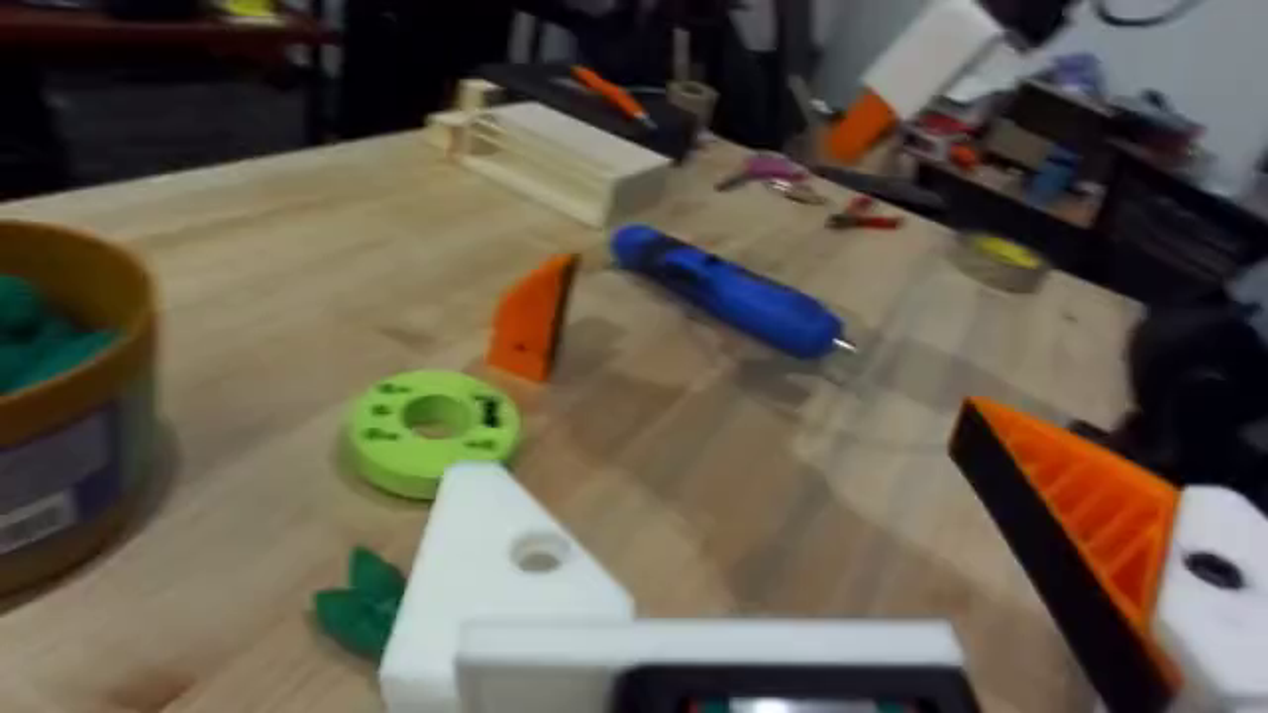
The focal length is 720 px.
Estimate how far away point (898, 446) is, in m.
0.489
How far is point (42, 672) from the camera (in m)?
0.256
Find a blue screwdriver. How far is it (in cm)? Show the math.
Location: (724, 294)
Edges: (610, 241), (851, 348)
Size in the image = sqrt((851 - 610)**2 + (348 - 241)**2) = 264 px
Physical size ~ 21.4 cm
Distance = focal length * physical size / size in the image = 720 * 21.4 / 264 = 58.4 cm
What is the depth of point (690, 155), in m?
0.935
